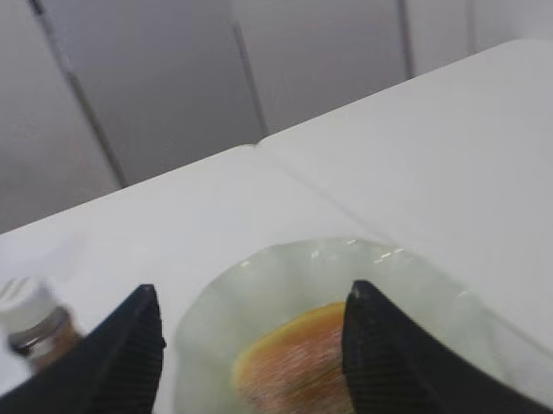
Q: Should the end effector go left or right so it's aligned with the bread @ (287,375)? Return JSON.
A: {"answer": "right"}
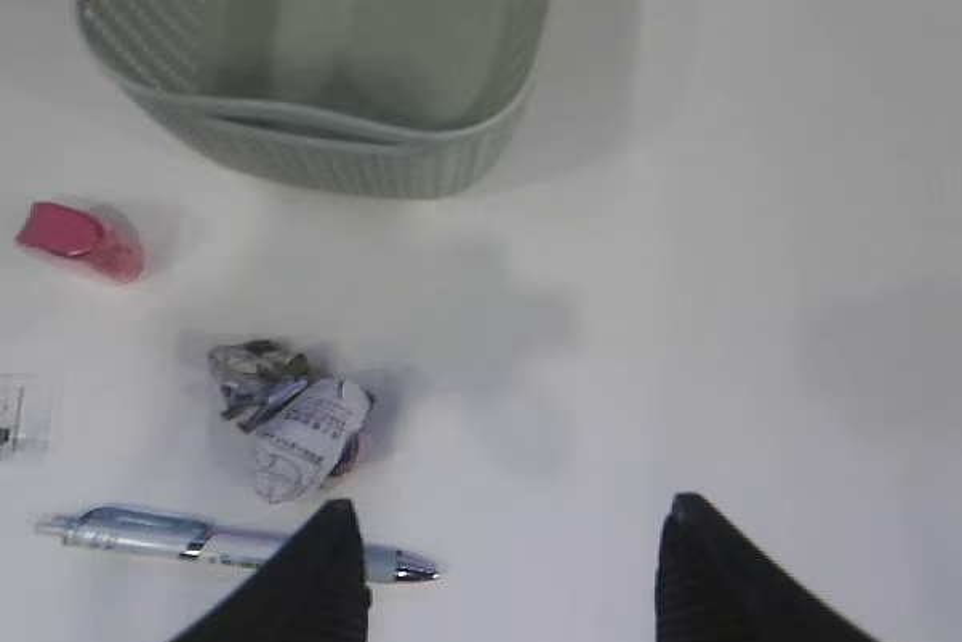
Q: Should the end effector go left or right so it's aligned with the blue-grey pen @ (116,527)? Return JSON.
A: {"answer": "left"}
